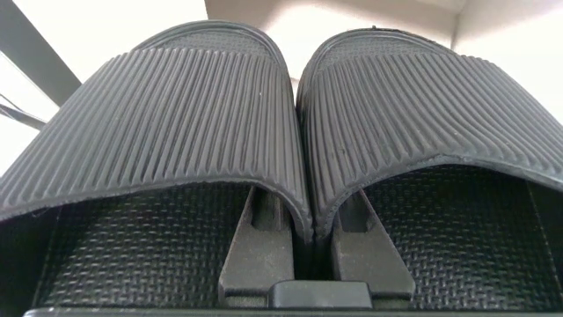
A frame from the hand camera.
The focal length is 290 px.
By my estimate, the surface at (111, 45) is 38.6 centimetres from the camera.
In this photo, of the surface at (224, 39) and the surface at (275, 18), the one closer to the camera is the surface at (224, 39).
The distance between the lens and the surface at (94, 58) is 43.1 centimetres.
The surface at (276, 20) has a depth from the camera of 46.9 centimetres.
The surface at (447, 18) is at a depth of 49.8 centimetres.
In this image, the depth of the surface at (309, 39) is roughly 46.0 centimetres.
